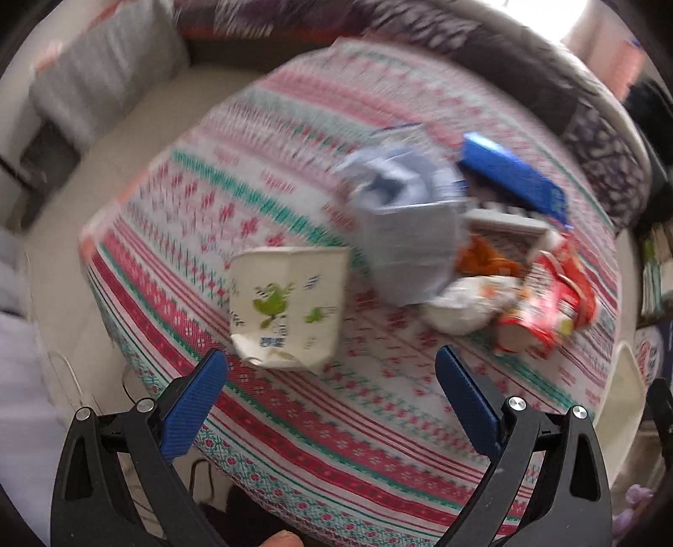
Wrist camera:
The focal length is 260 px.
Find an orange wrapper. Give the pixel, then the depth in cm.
column 483, row 261, 17.8 centimetres
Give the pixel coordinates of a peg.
No peg in this image.
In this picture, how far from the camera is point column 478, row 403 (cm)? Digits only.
7.0
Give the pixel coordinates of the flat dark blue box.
column 512, row 177
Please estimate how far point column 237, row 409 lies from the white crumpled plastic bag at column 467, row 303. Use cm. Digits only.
17.9
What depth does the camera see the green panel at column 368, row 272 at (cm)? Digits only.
Green panel not found.
